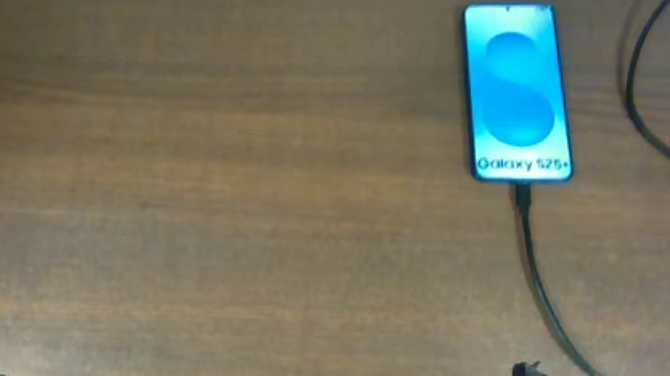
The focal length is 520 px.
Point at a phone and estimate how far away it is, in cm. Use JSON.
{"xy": [519, 138], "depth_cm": 40.7}
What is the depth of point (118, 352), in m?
0.389
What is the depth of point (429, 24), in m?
0.448
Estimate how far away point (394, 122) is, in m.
0.426
